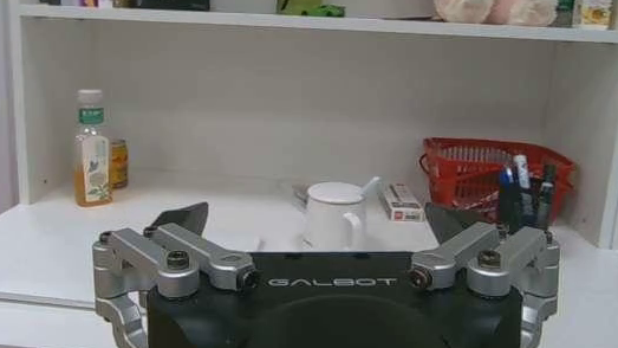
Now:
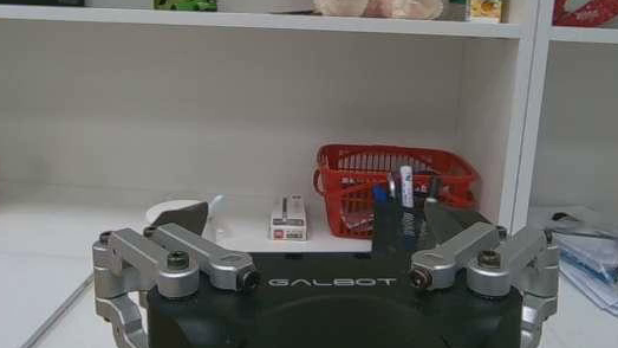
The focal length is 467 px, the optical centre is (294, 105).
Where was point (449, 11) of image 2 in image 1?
[557, 18]
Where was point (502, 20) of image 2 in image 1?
[610, 27]
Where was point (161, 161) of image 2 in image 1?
[271, 152]
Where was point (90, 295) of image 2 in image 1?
hidden
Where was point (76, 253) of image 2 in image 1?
[228, 229]
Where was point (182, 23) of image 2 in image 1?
[335, 28]
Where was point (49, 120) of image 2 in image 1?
[170, 113]
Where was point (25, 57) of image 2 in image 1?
[151, 56]
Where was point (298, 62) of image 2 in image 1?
[401, 62]
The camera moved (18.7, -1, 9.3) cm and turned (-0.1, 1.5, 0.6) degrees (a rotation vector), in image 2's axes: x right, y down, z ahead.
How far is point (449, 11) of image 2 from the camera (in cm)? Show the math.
Match in image 1: (557, 18)
Lens distortion: small
Without the rotation = (557, 18) rotated by (0.1, -1.5, -0.6) degrees = (540, 16)
Shift in x = 540 - 449 = 91 px
Pixels from centre = 540 - 294 = 246 px
Depth = (focal length · move right - pixels from centre · move ahead) / shift = (467 · 18.7 - 246 · 9.3) / 91 = (8732.9 - 2287.8) / 91 = 6445.1 / 91 = 70.8 cm
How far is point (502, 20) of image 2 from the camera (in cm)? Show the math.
Match in image 1: (610, 27)
Lens distortion: small
Without the rotation = (610, 27) rotated by (0.1, -1.5, -0.6) degrees = (592, 24)
Shift in x = 592 - 502 = 90 px
Pixels from centre = 592 - 294 = 298 px
Depth = (focal length · move right - pixels from centre · move ahead) / shift = (467 · 18.7 - 298 · 9.3) / 90 = (8732.9 - 2771.4) / 90 = 5961.5 / 90 = 66.2 cm
